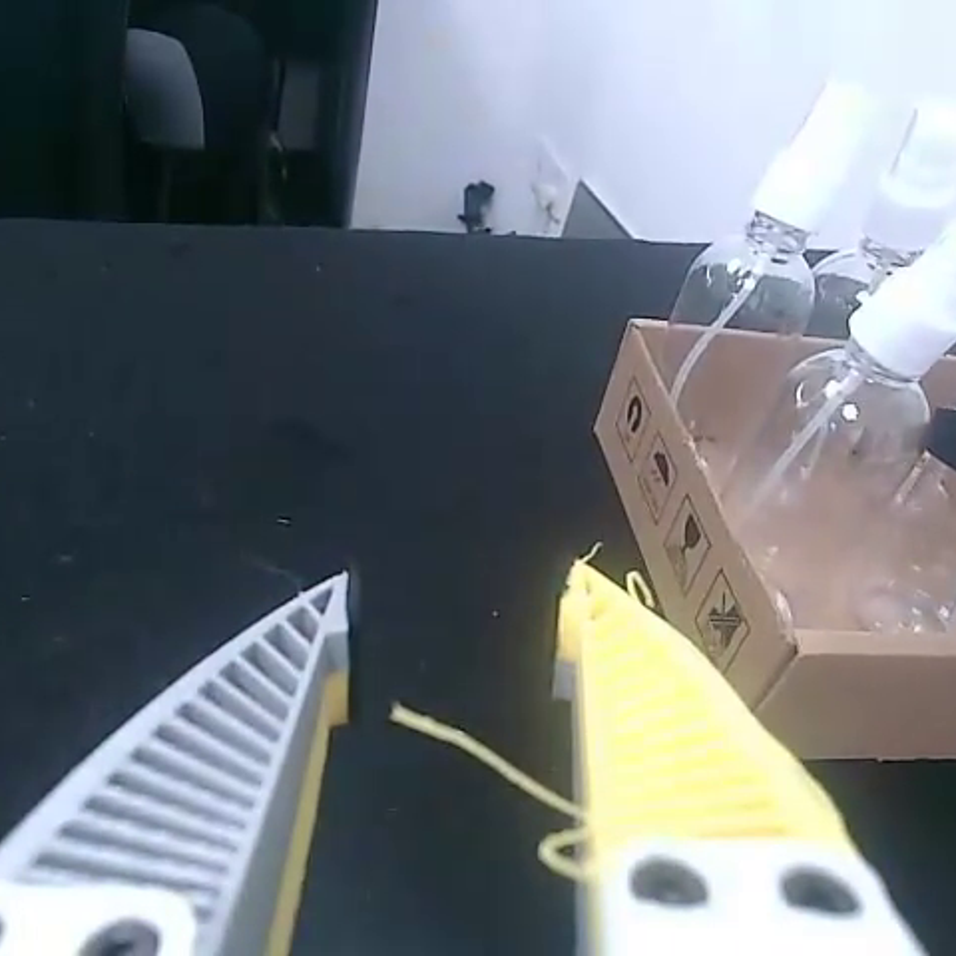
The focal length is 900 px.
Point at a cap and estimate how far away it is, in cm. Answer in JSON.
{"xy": [809, 170], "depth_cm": 25.6}
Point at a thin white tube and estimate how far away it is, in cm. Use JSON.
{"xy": [737, 299], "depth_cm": 28.9}
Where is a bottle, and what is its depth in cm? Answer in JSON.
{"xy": [919, 188], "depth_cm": 26.0}
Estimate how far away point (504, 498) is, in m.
0.341
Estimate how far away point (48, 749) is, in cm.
23.0
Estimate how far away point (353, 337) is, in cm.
40.8
